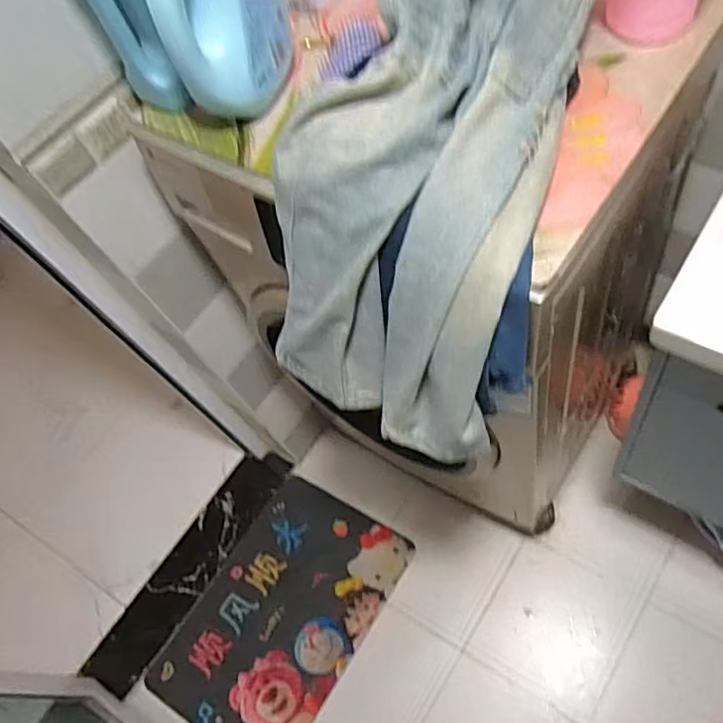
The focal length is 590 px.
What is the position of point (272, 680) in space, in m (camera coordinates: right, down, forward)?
(-0.197, 0.730, 1.316)

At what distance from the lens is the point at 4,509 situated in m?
1.740

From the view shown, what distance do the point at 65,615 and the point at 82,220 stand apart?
108.4 cm

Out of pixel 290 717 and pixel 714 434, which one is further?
pixel 290 717

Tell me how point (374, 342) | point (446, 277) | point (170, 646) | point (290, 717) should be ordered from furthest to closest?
point (170, 646), point (290, 717), point (374, 342), point (446, 277)

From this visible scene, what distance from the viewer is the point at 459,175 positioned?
0.584 meters

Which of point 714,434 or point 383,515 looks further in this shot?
point 383,515

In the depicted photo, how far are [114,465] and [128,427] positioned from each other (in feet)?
0.349

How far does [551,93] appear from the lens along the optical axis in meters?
0.619

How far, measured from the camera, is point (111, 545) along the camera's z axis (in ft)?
5.212

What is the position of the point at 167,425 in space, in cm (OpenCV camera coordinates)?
(-50.0, 18.4, 166.6)

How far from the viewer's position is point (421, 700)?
121.1cm

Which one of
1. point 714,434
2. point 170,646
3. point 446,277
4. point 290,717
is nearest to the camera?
point 446,277

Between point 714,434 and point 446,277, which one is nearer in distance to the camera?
point 446,277

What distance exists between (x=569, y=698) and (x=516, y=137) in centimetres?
112.4

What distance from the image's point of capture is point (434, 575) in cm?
132.9

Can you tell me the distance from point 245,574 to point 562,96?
1259 millimetres

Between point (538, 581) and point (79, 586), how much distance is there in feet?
3.741

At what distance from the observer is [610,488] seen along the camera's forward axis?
4.244 feet

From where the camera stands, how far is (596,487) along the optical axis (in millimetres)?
1304

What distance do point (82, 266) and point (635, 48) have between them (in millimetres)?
874

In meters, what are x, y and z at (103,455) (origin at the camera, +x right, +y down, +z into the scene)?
(-0.674, 0.267, 1.704)

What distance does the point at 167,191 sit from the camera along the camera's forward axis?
37.18 inches
